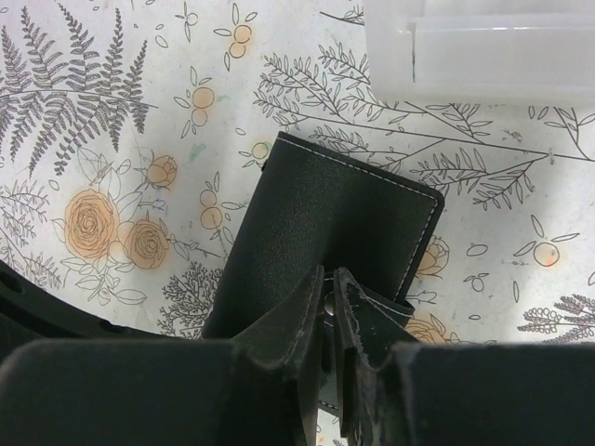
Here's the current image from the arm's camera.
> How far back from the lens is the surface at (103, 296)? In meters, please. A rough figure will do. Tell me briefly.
The surface at (103, 296) lies at roughly 0.23 m from the camera.
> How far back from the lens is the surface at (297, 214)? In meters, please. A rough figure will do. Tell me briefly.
The surface at (297, 214) lies at roughly 0.17 m from the camera.
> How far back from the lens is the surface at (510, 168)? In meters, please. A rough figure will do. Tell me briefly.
The surface at (510, 168) lies at roughly 0.15 m from the camera.
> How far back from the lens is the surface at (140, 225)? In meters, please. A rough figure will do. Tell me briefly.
The surface at (140, 225) lies at roughly 0.22 m from the camera.
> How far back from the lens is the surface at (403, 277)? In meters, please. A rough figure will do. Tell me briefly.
The surface at (403, 277) lies at roughly 0.15 m from the camera.
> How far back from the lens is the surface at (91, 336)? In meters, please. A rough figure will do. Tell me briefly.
The surface at (91, 336) lies at roughly 0.13 m from the camera.
